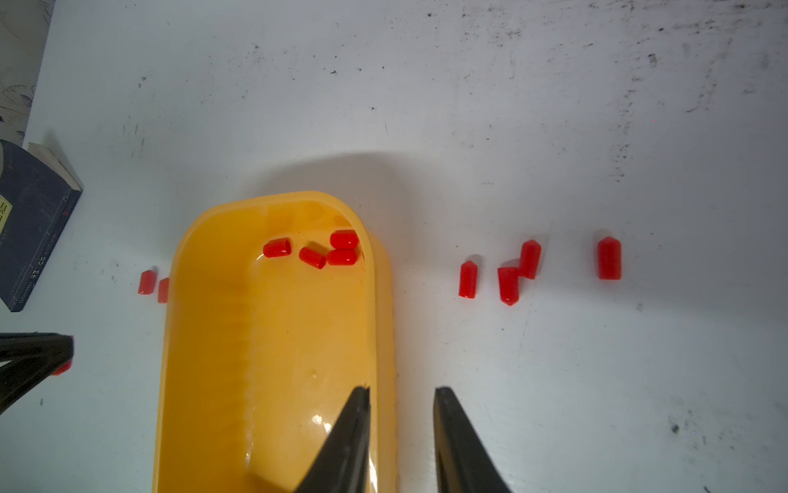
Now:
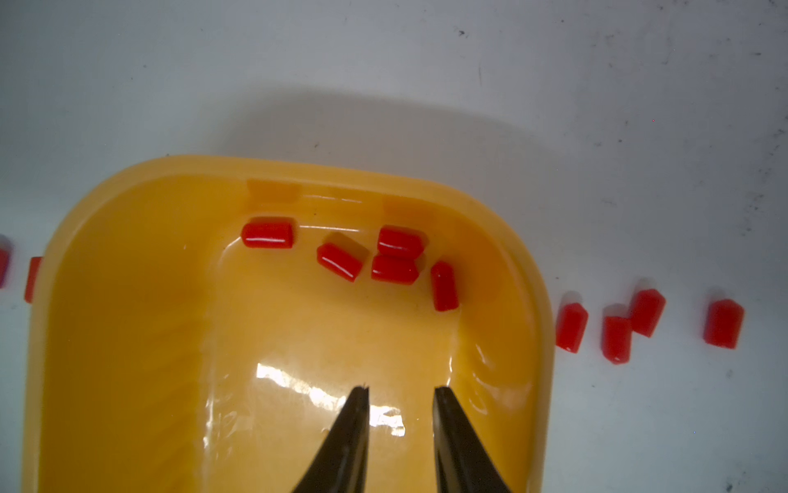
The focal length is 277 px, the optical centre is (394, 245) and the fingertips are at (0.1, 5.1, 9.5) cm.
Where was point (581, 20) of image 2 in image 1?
[445, 74]
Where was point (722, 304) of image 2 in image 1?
[604, 242]
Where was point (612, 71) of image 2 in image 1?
[473, 96]
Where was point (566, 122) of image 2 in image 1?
[445, 139]
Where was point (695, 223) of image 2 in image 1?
[566, 181]
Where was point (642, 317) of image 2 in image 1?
[526, 264]
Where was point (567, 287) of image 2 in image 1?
[469, 252]
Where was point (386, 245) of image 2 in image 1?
[337, 242]
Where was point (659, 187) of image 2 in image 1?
[526, 162]
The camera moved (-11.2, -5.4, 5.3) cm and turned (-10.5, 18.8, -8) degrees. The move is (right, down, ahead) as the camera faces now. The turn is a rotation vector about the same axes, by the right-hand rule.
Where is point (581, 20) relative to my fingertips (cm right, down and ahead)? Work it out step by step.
Match in image 1: (445, 74)
Lens distortion: small
With the camera's turn undone = (445, 74) rotated by (10.5, -18.8, 8) degrees = (384, 3)
Disparity in x = 384 − 581 = -197 px
Pixels from centre = 384 − 394 = -10 px
Depth = (focal length × move right − pixels from centre × move ahead) ÷ disparity = (277 × (-11.2) − (-10) × 5.3) ÷ (-197) = (-3102.4 − (-53)) ÷ (-197) = -3049.4 ÷ (-197) = 15.5 cm
Right of the camera ≈ 10.5 cm
Down from the camera ≈ -11.7 cm
Offset = (right, down, depth) − fingertips = (10.5, -11.7, 15.5) − (0.1, 5.1, 9.5) = (10.4, -16.8, 6.0) cm
Is that point where the fingertips would close? no
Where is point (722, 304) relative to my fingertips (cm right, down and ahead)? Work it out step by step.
Match in image 1: (604, 242)
Lens distortion: small
With the camera's turn undone = (604, 242) rotated by (10.5, -18.8, 8) degrees = (489, 214)
Disparity in x = 489 − 722 = -233 px
Pixels from centre = 489 − 394 = 95 px
Depth = (focal length × move right − pixels from centre × move ahead) ÷ disparity = (277 × (-11.2) − 95 × 5.3) ÷ (-233) = (-3102.4 − 503.5) ÷ (-233) = -3605.9 ÷ (-233) = 15.5 cm
Right of the camera ≈ 18.4 cm
Down from the camera ≈ 3.1 cm
Offset = (right, down, depth) − fingertips = (18.4, 3.1, 15.5) − (0.1, 5.1, 9.5) = (18.3, -2.0, 6.0) cm
Is that point where the fingertips would close? no
